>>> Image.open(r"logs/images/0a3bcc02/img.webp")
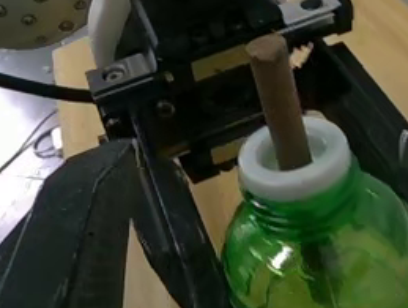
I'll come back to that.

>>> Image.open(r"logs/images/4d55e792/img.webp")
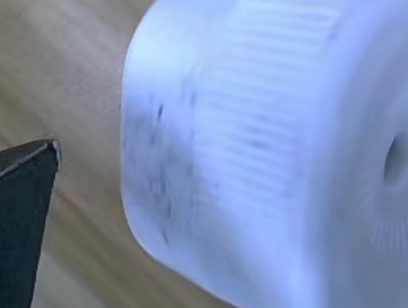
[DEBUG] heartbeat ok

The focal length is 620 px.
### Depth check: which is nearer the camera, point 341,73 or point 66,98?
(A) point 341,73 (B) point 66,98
A

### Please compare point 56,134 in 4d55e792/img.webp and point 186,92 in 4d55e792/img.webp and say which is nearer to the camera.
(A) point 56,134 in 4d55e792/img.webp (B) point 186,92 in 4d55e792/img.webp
B

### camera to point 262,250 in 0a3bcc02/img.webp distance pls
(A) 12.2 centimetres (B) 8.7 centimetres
A

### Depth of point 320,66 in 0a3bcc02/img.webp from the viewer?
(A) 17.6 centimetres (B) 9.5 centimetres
A

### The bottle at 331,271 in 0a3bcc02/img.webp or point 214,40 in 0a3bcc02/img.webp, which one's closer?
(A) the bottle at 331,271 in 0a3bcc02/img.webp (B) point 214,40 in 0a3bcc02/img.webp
A

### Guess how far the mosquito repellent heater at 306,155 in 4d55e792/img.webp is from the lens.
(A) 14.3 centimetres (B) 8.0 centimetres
B

